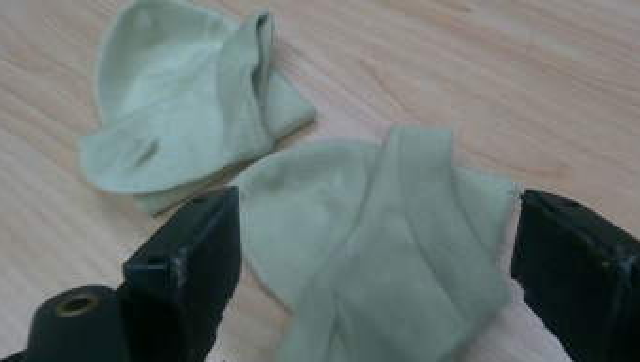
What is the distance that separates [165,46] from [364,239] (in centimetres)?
13.8

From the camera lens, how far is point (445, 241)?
0.13 metres

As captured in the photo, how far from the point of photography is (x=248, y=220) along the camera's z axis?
0.15 m

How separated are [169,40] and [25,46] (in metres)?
0.08

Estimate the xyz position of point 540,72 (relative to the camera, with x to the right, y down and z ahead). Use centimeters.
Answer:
(9.8, -4.8, 18.0)

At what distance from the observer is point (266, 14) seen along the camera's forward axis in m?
0.18

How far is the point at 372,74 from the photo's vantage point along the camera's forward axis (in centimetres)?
18.6

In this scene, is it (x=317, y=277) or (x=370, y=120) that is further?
(x=370, y=120)

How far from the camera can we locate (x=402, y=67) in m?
0.19

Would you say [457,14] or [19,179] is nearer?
[19,179]

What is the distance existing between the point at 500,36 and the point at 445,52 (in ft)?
0.09

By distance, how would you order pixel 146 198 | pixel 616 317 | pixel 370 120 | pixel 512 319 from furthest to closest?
pixel 370 120
pixel 146 198
pixel 512 319
pixel 616 317

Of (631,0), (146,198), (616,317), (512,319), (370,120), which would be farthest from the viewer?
(631,0)

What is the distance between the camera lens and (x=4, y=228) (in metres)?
0.16

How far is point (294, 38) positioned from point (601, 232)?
16.3cm

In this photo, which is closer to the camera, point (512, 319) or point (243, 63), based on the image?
point (512, 319)

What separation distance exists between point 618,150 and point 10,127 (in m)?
0.26

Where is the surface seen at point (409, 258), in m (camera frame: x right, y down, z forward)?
(0.030, 0.025, 0.133)

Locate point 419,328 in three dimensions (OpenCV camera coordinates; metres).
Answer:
(0.031, 0.046, 0.123)

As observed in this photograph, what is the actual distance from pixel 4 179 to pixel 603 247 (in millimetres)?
210

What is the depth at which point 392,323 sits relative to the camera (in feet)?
0.41

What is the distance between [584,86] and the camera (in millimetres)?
174

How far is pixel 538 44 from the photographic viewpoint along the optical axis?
0.617 ft
